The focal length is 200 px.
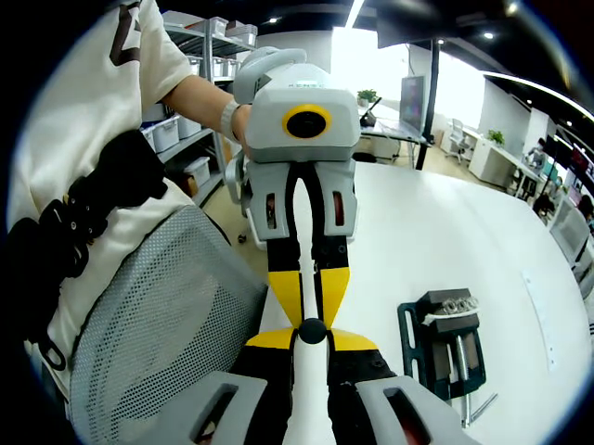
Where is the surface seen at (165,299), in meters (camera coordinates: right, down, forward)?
(-0.148, 0.067, 0.160)

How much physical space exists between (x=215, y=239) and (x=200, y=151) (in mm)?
2143

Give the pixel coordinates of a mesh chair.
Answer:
[158,306]

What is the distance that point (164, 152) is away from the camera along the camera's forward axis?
1.081 meters

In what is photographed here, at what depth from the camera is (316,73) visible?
8.7cm

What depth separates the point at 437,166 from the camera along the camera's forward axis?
2790mm

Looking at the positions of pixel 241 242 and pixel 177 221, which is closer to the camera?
pixel 177 221

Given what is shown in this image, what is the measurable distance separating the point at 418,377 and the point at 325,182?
0.248 meters

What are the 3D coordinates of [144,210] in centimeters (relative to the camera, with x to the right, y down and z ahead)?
(-15.4, -2.4, 13.9)

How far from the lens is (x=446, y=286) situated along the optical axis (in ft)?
0.856

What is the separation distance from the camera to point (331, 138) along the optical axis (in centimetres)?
11.0

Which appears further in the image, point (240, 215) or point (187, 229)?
point (240, 215)

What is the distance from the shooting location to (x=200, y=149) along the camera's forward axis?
5.917ft

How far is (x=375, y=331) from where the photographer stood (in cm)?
22.2

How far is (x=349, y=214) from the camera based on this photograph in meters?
0.137

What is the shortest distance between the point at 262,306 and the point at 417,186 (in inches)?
20.51

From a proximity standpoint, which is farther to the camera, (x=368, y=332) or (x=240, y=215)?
(x=240, y=215)

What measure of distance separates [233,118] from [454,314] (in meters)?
0.354
